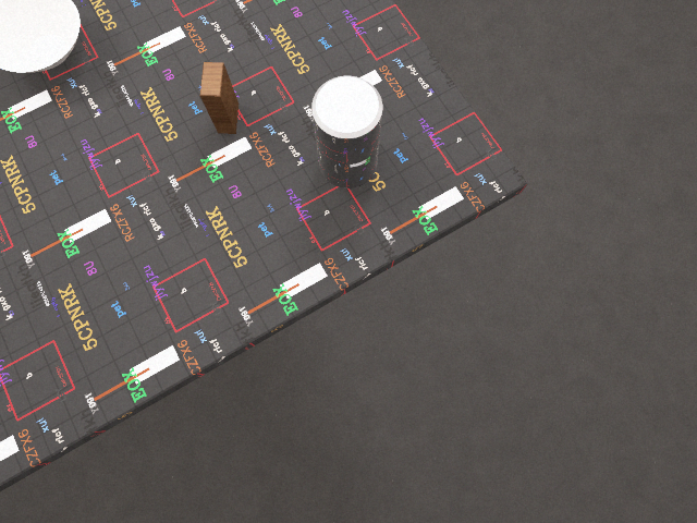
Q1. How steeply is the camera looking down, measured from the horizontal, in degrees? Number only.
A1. 74

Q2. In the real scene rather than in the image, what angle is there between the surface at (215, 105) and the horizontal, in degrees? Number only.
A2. 90

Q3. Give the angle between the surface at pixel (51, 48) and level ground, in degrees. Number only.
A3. 0

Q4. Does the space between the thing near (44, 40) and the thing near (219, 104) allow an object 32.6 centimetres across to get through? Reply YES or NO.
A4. NO

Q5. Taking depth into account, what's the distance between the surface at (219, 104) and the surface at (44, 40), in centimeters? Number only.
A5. 27.6

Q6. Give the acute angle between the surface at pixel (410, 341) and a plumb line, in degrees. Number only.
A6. 90

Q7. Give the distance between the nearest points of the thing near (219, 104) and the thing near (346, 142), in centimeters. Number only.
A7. 10.2

